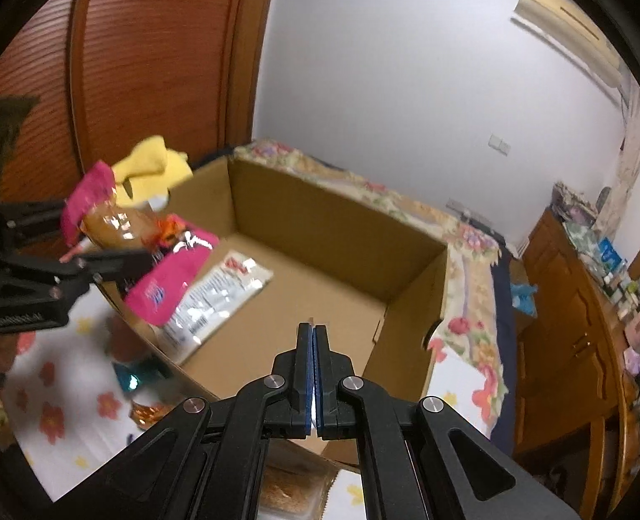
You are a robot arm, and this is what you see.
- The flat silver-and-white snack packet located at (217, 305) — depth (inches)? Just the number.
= 11.0
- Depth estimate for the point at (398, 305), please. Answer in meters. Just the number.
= 0.312
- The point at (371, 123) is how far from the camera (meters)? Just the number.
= 1.704
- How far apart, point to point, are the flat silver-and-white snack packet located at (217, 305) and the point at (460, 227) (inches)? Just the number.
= 46.8
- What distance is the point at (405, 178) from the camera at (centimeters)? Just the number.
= 186.2
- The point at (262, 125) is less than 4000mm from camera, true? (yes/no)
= Yes
